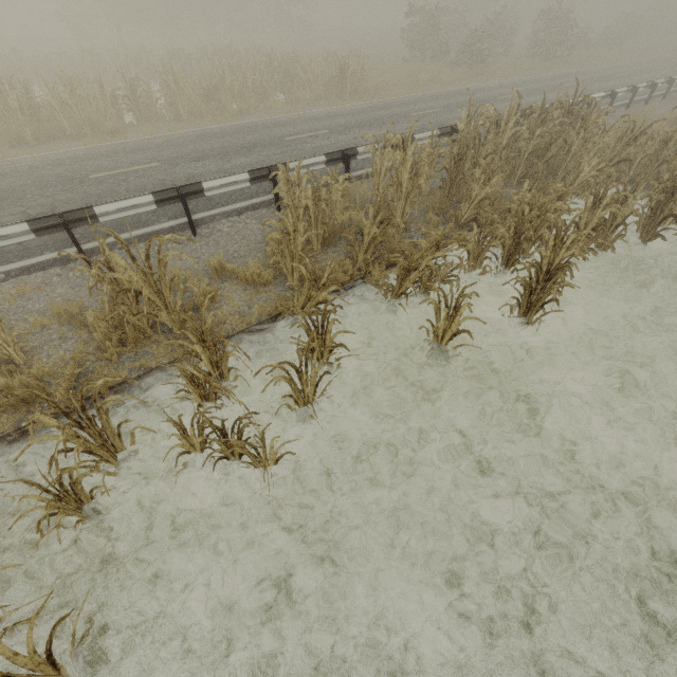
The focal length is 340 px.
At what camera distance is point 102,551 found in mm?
3727

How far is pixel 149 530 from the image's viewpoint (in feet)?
12.7

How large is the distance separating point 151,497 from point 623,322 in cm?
811

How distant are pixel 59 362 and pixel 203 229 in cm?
392

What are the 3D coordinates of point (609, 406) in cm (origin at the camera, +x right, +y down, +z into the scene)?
(405, 102, 506)

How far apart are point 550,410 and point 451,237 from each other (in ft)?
13.8

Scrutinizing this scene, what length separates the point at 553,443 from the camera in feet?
15.2

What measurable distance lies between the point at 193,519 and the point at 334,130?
12.6 m

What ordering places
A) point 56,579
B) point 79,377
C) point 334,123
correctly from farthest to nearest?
point 334,123 → point 79,377 → point 56,579

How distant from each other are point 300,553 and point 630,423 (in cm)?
487

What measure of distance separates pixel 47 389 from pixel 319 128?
39.0 feet

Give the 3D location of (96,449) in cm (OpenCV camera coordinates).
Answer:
(-248, 113, 347)

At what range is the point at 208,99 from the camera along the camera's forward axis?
642 inches

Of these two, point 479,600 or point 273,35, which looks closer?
point 479,600

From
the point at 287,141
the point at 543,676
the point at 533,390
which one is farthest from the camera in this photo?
the point at 287,141

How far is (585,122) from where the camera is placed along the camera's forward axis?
8609 mm

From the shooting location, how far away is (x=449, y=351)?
5.20 metres

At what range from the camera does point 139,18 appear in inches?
1280

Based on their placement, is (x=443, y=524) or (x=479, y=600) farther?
(x=443, y=524)

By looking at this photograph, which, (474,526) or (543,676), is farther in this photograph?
(474,526)

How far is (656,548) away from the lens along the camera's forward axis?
12.3ft

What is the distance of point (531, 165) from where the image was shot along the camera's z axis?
9.30 m
